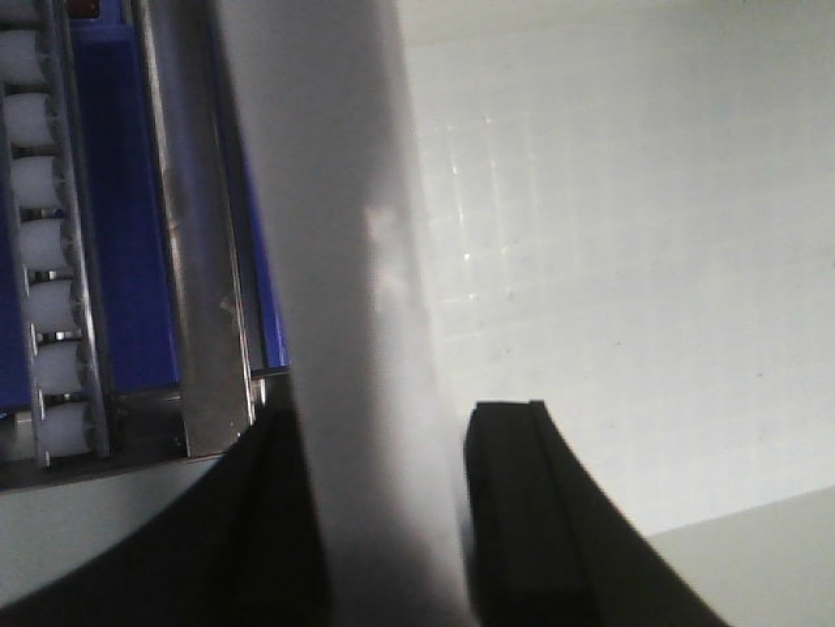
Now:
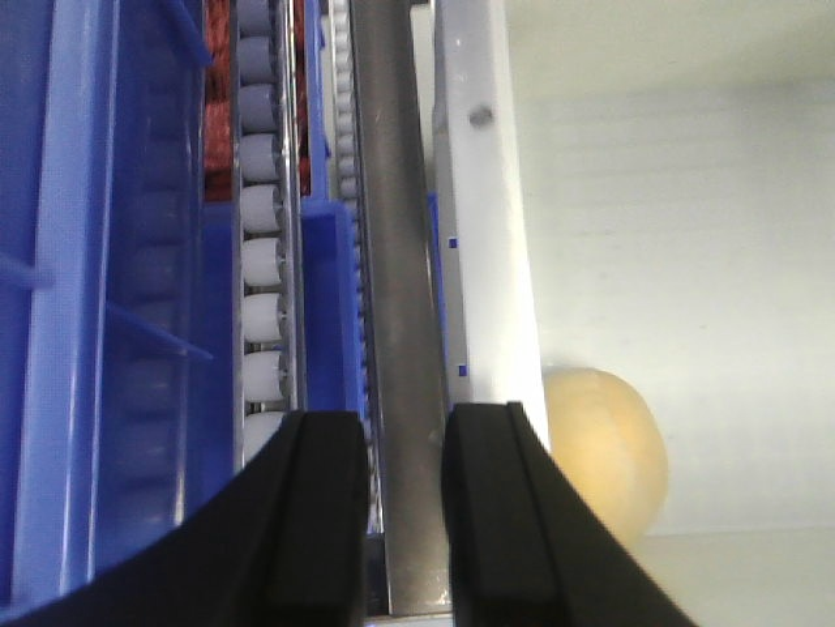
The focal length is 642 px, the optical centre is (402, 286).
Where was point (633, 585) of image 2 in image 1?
on the gripper
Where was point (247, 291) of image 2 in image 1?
[15, 154]
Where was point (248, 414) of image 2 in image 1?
[31, 285]
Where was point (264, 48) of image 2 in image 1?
out of view
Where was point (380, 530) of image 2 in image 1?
[175, 389]
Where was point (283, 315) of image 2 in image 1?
[60, 181]
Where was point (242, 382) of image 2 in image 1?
[19, 252]
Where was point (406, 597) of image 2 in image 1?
[203, 441]
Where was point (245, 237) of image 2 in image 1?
[7, 91]
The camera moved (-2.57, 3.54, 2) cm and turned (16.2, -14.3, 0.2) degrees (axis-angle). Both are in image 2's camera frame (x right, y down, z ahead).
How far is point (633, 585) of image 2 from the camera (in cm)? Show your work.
Match in image 1: it moves with the camera, so can't triangulate
Depth by eye ≈ 7.1 cm
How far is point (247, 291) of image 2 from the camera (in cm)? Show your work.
Match in image 1: (15, 154)
Lens distortion: small
Corrected for the turn = (15, 154) rotated by (-16.2, 14.3, -0.2) degrees = (213, 343)
Shift in y = 343 − 291 = 52 px
Pixels from centre = 343 − 286 = 57 px
Depth = (focal length × move down − pixels from centre × move ahead) ÷ shift = (642 × 3.54 − 57 × 2) ÷ 52 = (2272.68 − 114) ÷ 52 = 2158.68 ÷ 52 = 41.5 cm
